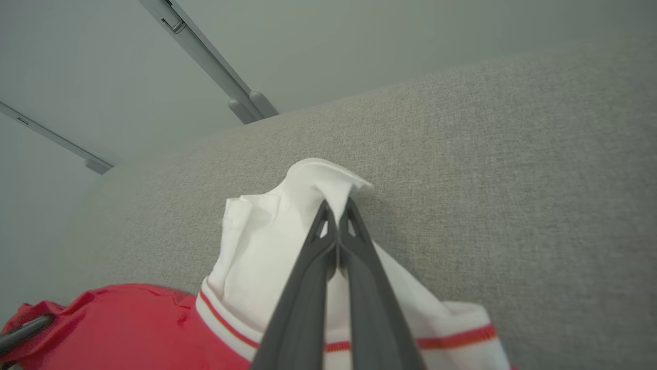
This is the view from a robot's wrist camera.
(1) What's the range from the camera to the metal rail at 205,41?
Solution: ~0.498 m
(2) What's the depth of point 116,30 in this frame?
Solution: ~0.502 m
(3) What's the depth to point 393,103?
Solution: ~0.193 m
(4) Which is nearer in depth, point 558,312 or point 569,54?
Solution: point 558,312
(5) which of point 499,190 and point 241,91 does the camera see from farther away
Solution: point 241,91
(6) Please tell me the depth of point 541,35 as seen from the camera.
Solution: ~0.358 m
